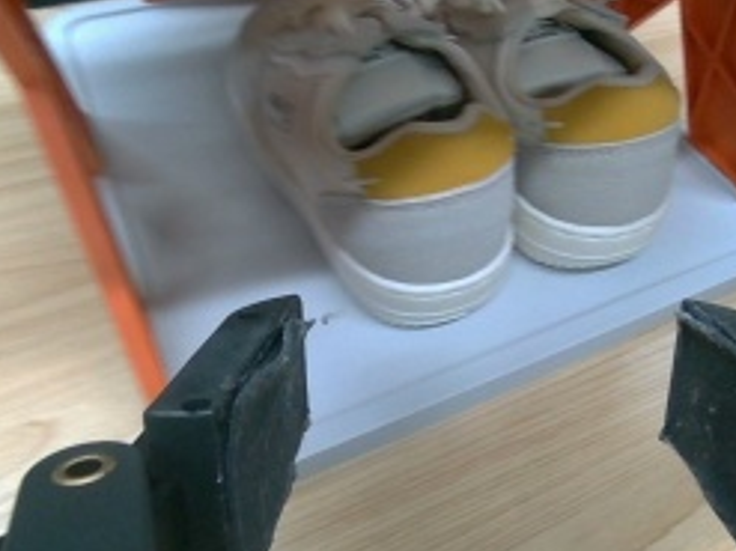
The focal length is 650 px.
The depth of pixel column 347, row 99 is 20 centimetres.
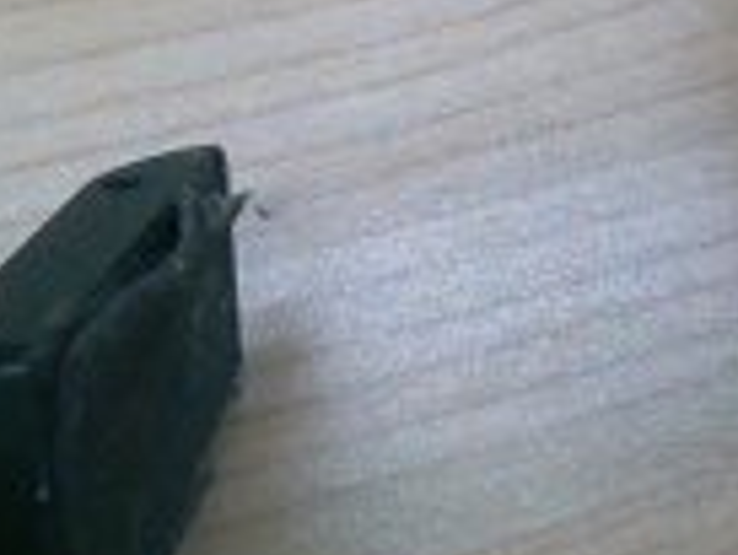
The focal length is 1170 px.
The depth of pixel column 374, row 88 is 12 centimetres.
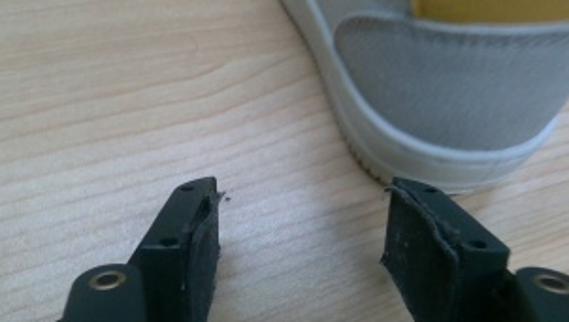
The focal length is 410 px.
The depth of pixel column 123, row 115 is 14 centimetres.
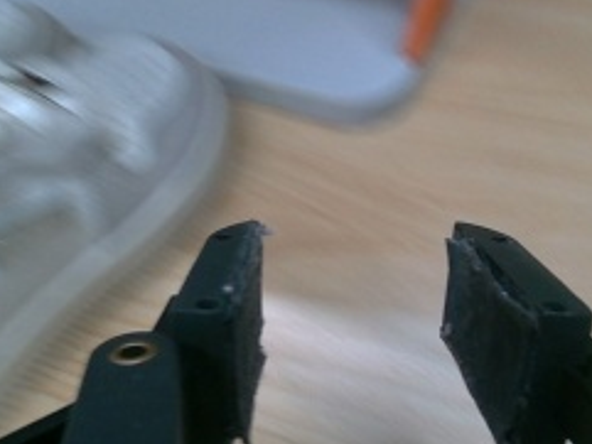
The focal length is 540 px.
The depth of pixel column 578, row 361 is 7 centimetres.
